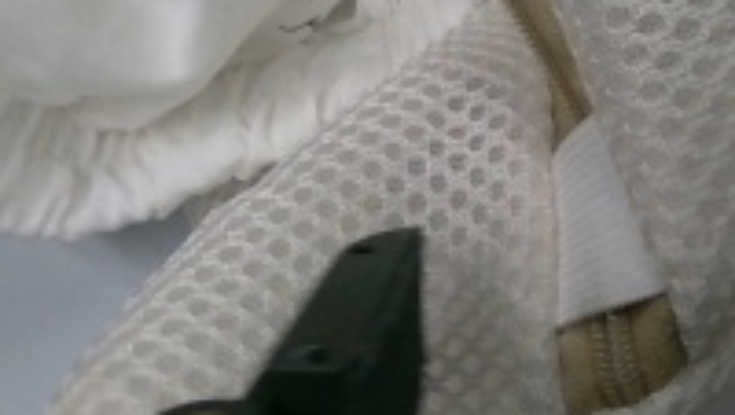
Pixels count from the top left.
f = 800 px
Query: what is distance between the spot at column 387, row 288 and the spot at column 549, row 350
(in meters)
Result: Looks like 0.056 m.
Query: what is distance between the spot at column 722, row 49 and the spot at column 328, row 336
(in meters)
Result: Looks like 0.063 m.
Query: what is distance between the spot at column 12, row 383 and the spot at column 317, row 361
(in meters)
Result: Looks like 0.168 m.
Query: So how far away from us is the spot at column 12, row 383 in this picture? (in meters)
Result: Somewhere near 0.219 m.
